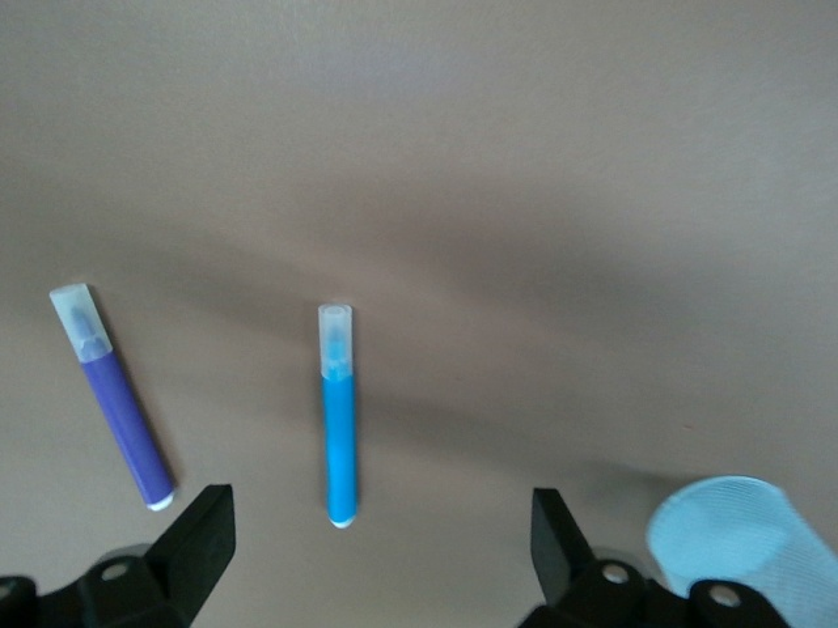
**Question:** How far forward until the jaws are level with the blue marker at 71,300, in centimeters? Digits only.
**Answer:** 8.2

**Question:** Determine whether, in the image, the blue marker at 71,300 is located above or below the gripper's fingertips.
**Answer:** above

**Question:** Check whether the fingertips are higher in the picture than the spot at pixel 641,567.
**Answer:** yes

